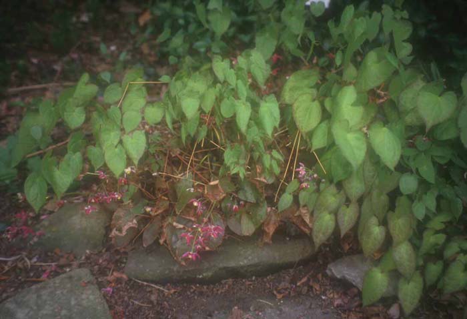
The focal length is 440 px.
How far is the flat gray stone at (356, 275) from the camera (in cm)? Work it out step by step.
Endpoints: (331, 262), (396, 293)
Physical span ≈ 34.9 cm
Span in pixels = √((396 − 331)² + (293 − 262)²) = 72 px
Distance = focal length × physical span / span in pixels = 440 × 34.9 / 72 = 213.3 cm
